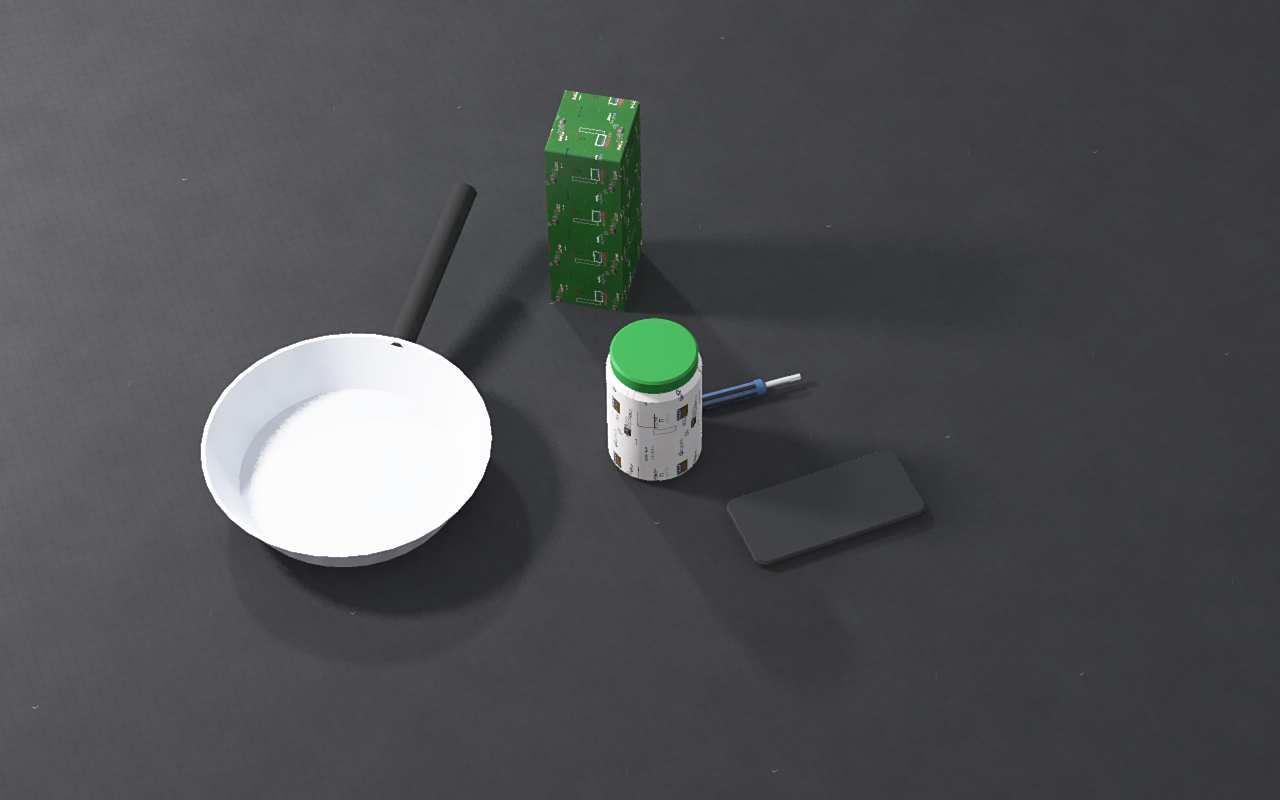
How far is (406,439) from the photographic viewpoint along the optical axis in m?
2.705

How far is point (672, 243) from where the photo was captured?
2.855 meters

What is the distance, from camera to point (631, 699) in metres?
2.534

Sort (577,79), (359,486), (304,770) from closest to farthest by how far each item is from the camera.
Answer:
(304,770) < (359,486) < (577,79)

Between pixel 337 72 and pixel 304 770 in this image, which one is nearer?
pixel 304 770

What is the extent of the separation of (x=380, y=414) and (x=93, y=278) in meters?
0.310

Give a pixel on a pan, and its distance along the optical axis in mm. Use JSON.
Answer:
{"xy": [353, 434], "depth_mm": 2709}

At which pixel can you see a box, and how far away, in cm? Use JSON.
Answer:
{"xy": [594, 200], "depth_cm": 270.3}

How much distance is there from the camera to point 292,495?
8.750ft

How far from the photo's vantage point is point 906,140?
2.937 m

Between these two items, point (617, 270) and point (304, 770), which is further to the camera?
point (617, 270)

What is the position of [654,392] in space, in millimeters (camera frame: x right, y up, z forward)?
(12, 6, 2590)

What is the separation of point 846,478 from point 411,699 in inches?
16.29

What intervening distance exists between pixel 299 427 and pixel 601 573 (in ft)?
0.984

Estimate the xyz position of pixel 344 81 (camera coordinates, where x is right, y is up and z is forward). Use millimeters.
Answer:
(-276, 298, 2994)

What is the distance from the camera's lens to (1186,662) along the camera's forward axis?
255.2 centimetres

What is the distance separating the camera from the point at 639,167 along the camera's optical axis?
108.72 inches

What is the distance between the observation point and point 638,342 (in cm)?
261.0

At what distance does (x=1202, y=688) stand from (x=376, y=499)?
2.270 ft
